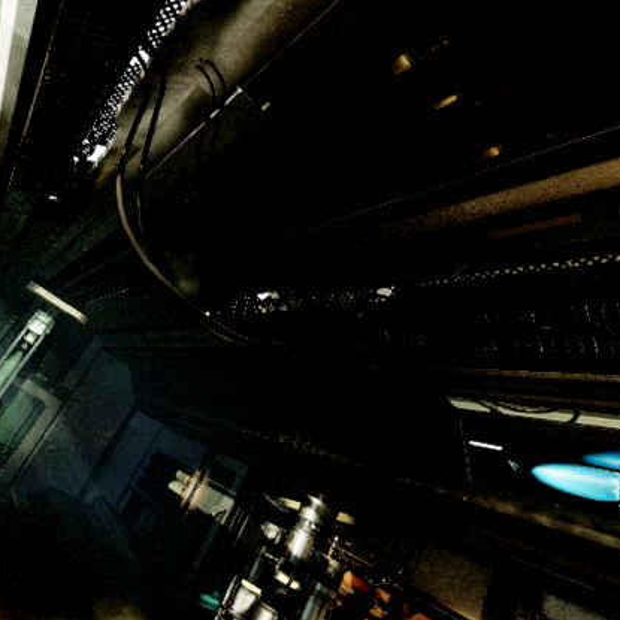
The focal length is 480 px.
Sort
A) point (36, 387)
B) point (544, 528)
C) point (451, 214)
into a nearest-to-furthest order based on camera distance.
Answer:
point (451, 214) < point (544, 528) < point (36, 387)

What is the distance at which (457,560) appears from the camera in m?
5.79

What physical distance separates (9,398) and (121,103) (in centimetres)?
1065

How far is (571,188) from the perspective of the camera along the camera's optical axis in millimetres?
2858

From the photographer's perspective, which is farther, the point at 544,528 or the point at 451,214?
the point at 544,528

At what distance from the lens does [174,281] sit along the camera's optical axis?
24.1ft

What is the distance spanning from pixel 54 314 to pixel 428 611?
10.6 m

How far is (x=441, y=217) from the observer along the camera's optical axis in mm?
3491

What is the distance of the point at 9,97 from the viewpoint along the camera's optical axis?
3284mm

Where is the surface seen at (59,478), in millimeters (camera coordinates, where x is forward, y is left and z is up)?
(11915, 6651, -4446)

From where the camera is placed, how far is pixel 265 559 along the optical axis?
5.75m

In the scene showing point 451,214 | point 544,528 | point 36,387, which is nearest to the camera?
point 451,214

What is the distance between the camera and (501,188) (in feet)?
10.1

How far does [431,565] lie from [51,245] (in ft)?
26.4

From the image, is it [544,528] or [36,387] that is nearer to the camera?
[544,528]

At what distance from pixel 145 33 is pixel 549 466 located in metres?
4.89

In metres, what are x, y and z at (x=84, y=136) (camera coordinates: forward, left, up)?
(3.93, 1.96, 1.49)

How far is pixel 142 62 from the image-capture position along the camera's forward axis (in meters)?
2.77

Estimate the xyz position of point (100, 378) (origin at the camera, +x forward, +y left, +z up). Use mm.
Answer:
(12722, 5871, -1913)

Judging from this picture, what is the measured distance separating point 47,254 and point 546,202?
9242 mm

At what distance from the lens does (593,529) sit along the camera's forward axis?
3979 millimetres

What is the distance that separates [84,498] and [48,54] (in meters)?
12.4
